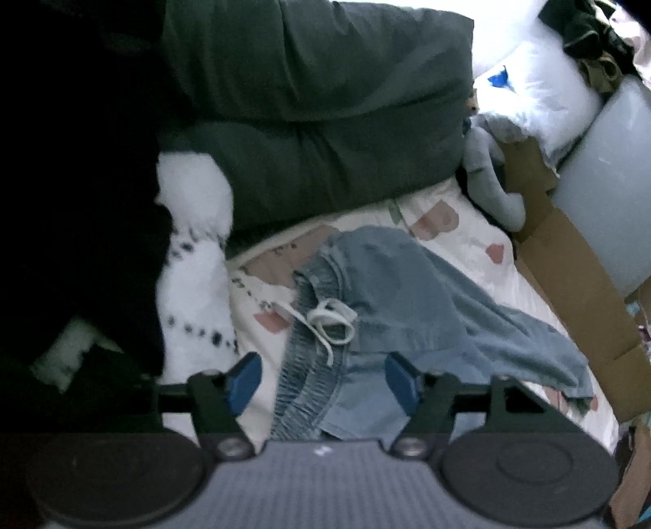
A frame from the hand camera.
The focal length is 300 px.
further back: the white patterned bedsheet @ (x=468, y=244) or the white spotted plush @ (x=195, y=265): The white patterned bedsheet
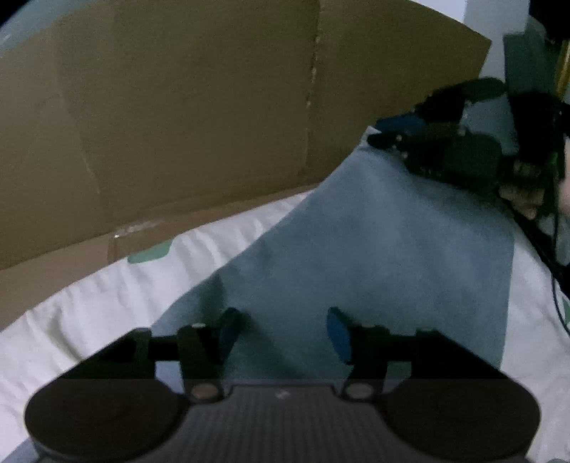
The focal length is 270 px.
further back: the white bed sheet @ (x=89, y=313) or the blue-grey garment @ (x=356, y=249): The blue-grey garment
